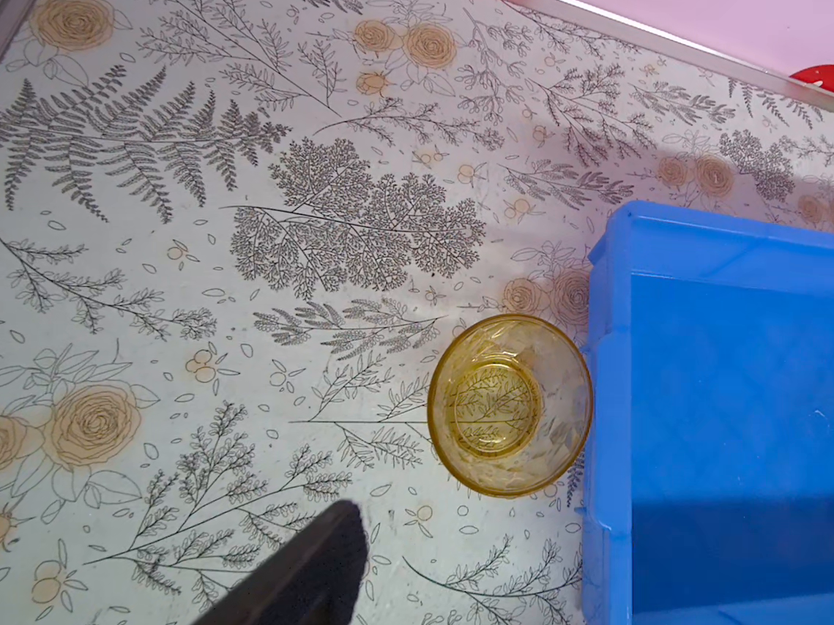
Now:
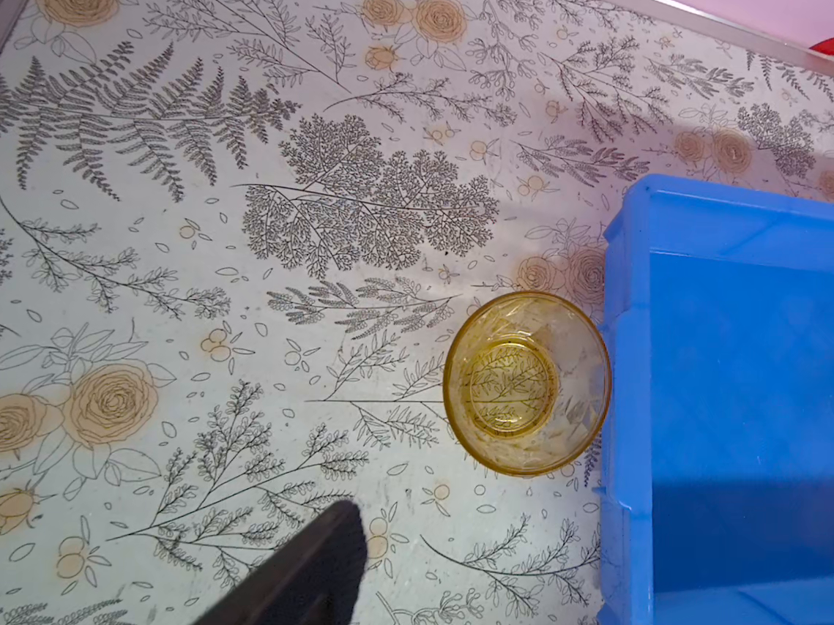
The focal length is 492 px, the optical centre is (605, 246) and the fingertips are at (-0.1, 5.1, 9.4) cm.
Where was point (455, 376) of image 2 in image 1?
[440, 397]
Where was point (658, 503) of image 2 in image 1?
[639, 523]
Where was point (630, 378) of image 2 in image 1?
[612, 400]
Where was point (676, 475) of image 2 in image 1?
[658, 495]
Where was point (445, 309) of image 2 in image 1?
[431, 330]
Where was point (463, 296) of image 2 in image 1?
[449, 317]
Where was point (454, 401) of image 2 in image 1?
[438, 422]
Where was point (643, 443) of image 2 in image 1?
[624, 463]
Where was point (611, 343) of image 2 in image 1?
[592, 365]
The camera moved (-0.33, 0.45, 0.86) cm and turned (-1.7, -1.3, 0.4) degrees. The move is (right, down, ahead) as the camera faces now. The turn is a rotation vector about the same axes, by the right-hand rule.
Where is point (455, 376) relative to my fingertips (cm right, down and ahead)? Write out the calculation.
Match in image 1: (440, 397)
Lens distortion: small
Without the rotation = (440, 397) rotated by (1.7, 1.3, -0.4) degrees = (455, 381)
Shift in y = 381 - 376 = 5 px, too small to triangulate
Estimated depth ≈ 25.0 cm
Right of the camera ≈ -7.6 cm
Down from the camera ≈ 6.1 cm
Offset = (right, down, depth) - fingertips = (-7.6, 6.1, 25.0) - (-0.1, 5.1, 9.4) = (-7.5, 1.0, 15.6) cm
If I closed now, would that point be between the fingertips? no
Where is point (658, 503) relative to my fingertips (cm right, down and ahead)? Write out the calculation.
Match in image 1: (639, 523)
Lens distortion: small
Without the rotation = (639, 523) rotated by (1.7, 1.3, -0.4) degrees = (651, 504)
Shift in x = 651 - 658 = -7 px, too small to triangulate
Estimated depth ≈ 32.6 cm
Right of the camera ≈ 3.6 cm
Down from the camera ≈ 15.9 cm
Offset = (right, down, depth) - fingertips = (3.6, 15.9, 32.6) - (-0.1, 5.1, 9.4) = (3.7, 10.8, 23.2) cm
If I closed now, would that point be between the fingertips? no
